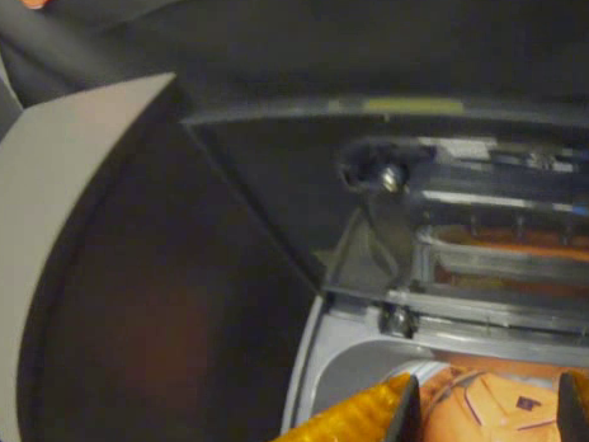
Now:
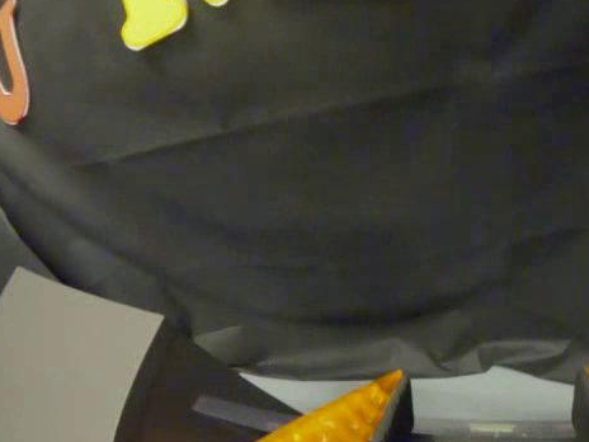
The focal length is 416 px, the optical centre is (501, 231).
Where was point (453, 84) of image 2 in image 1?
out of view
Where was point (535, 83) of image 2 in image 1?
out of view
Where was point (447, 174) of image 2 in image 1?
[464, 24]
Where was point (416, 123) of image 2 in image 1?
out of view
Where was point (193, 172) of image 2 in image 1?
[217, 20]
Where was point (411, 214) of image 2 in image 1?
[424, 62]
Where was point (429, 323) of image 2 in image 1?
hidden
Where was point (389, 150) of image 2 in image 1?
out of view
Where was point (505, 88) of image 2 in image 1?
out of view
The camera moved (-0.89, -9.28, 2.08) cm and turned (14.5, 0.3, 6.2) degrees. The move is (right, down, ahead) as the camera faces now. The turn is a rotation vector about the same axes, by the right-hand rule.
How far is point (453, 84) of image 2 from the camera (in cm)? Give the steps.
In image 1: out of view, so can't triangulate
Estimated depth: about 42.7 cm
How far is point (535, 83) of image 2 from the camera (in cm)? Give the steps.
In image 1: out of view, so can't triangulate
Estimated depth: about 44.0 cm
